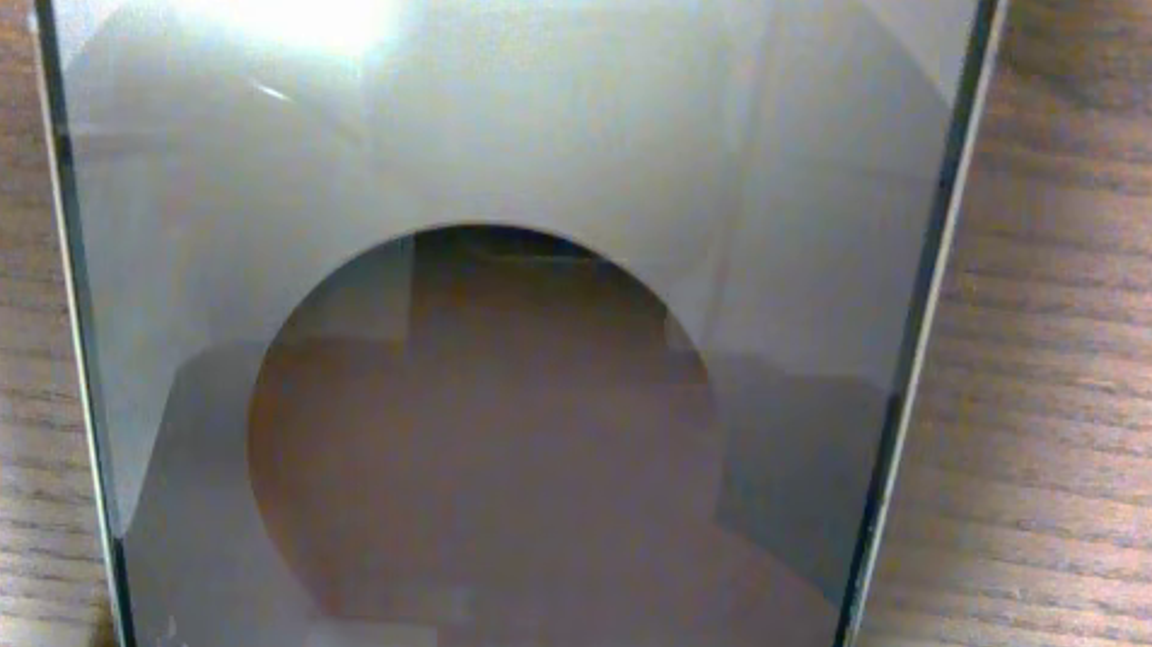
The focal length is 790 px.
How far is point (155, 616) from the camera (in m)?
0.085
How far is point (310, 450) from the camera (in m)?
0.077
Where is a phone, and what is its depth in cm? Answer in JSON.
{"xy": [505, 247], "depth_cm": 6.9}
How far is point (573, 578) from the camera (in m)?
0.082
